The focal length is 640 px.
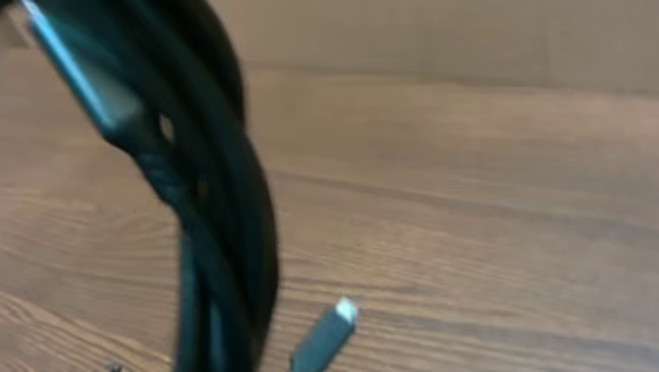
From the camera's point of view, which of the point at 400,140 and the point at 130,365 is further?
the point at 400,140

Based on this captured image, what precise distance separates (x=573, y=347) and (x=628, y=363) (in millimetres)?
34

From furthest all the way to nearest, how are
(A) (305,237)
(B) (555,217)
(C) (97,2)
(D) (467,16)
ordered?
(D) (467,16) > (A) (305,237) > (B) (555,217) > (C) (97,2)

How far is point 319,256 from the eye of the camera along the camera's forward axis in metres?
0.541

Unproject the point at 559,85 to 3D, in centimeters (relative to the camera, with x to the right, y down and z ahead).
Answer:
(22.0, -9.6, 61.3)

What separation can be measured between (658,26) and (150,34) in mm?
537

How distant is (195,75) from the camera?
103 millimetres

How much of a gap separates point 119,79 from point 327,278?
0.432 meters

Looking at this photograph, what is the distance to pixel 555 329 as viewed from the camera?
438mm

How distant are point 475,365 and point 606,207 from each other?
0.170m

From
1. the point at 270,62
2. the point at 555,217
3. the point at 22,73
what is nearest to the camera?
the point at 555,217

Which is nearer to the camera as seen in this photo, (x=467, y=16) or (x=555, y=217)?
(x=555, y=217)

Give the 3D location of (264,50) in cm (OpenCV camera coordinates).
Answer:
(-7.8, -16.4, 76.9)

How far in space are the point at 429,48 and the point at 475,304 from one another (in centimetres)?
29.3

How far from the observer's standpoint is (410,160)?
59.7cm

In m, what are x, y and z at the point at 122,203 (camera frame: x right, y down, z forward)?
(-0.217, 0.019, 0.665)

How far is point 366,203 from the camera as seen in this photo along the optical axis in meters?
0.572

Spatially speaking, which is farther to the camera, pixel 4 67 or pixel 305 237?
pixel 4 67

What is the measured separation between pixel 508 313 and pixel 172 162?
1.297ft

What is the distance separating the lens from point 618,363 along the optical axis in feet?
1.350

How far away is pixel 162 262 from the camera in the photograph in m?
0.586

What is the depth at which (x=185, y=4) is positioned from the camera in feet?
0.334

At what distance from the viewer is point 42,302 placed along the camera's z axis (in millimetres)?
591
